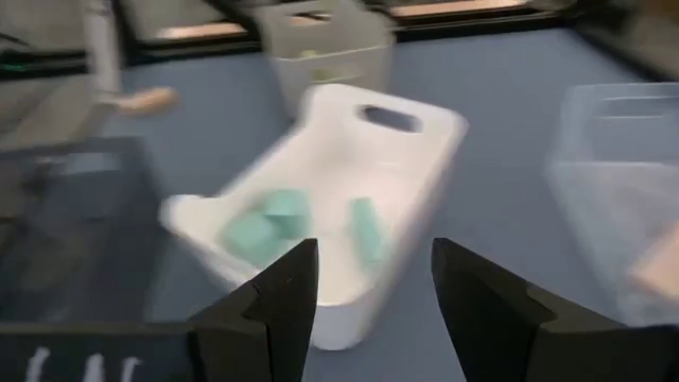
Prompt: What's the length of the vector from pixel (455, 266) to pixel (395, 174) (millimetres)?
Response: 250mm

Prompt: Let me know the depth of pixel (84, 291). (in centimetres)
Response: 18.7cm

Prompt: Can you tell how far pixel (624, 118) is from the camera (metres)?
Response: 0.305m

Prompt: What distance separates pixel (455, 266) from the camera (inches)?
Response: 3.4in

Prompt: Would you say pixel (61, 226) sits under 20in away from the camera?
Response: yes

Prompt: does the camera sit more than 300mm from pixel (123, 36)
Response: yes

